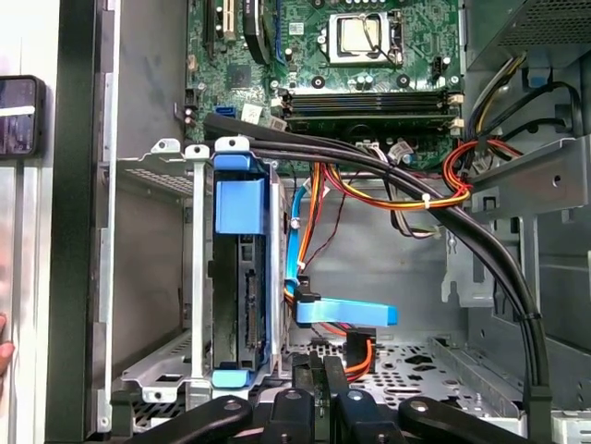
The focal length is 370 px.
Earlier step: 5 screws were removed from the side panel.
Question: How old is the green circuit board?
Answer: I can't tell its age from the photo.

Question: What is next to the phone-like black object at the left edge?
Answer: It is next to the open computer case.

Question: The surface at <99, 37> — depth, in centimetres? Roughly is fine.
Answer: 18 centimeters

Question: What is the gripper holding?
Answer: Nothing that can be seen.

Question: Find the distance between the surface at <296, 50> and the camera. (in centimetres) Roughly is fine.
Answer: 32 centimeters

Question: Pick the nearer of the surface at <139, 268> and the spot seen at <241, 277>.
Answer: the spot seen at <241, 277>

Question: the surface at <160, 363> vs the surface at <205, 417>, which is further away
Answer: the surface at <160, 363>

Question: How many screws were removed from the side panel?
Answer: 5 screws

